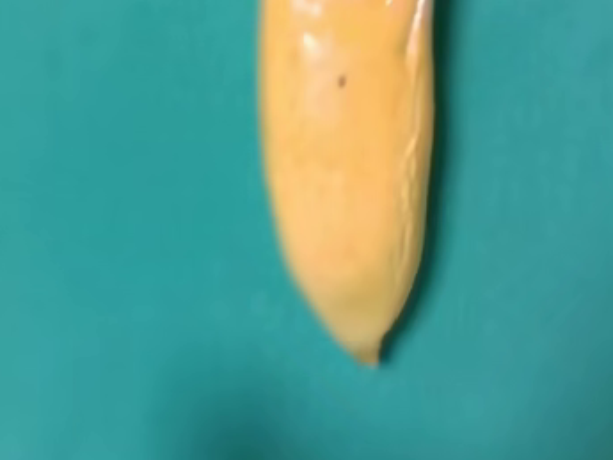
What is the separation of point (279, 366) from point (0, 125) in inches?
2.52

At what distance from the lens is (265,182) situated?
0.611 feet

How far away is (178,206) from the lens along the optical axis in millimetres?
186

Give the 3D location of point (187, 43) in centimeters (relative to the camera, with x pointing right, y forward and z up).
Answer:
(-2.1, 18.5, 3.2)

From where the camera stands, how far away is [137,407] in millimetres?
186

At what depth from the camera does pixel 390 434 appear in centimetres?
18.6

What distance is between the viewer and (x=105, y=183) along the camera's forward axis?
0.610ft

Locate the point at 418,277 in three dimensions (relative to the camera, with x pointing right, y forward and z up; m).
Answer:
(0.019, 0.185, -0.008)

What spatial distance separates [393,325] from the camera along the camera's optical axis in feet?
0.608

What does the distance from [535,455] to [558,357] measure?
0.055 feet

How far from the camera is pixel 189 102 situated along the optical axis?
186 mm

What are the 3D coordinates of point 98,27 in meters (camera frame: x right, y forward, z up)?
(-0.036, 0.186, 0.035)

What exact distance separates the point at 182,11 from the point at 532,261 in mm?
74

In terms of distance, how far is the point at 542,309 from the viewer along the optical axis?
0.608 ft

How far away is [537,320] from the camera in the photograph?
0.608 feet

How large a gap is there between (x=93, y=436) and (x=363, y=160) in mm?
66

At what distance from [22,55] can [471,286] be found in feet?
0.286
